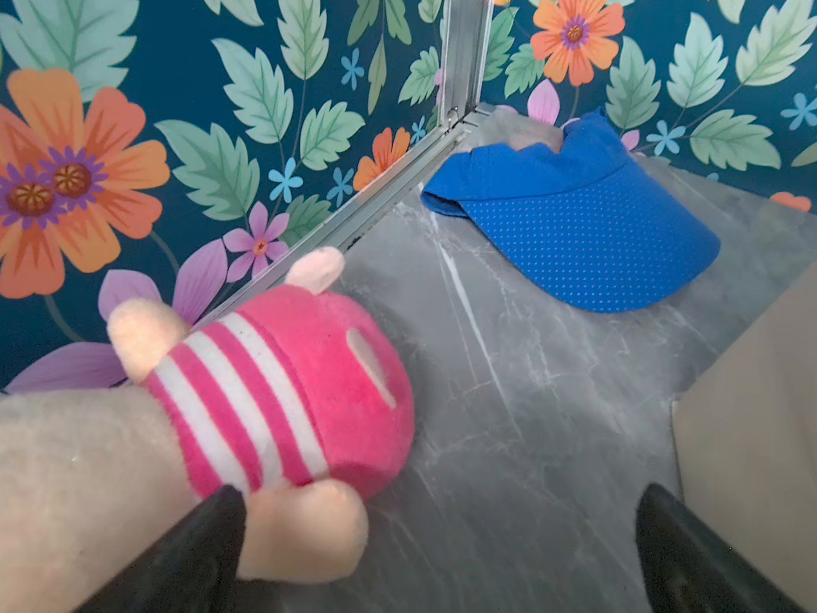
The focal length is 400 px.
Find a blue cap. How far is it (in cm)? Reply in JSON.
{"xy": [579, 217], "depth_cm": 26.6}
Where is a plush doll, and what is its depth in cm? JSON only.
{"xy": [43, 485], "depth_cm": 8.6}
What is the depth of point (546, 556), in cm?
16.4
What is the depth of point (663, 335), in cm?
24.6
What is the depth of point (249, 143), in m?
0.259
